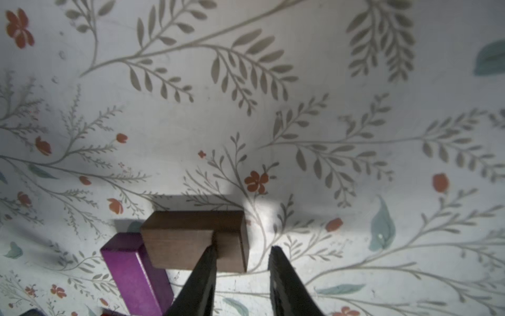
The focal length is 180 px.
Does the ray from the fingers go within 2 cm of the brown block at 177,233?
A: No B: Yes
=> A
Does the ray from the fingers go within 4 cm of the purple block at 142,283?
A: Yes B: No
=> B
How far forward is the brown block at 177,233, measured from the fingertips along where the gripper points in centimeters?
=> 0.6 cm
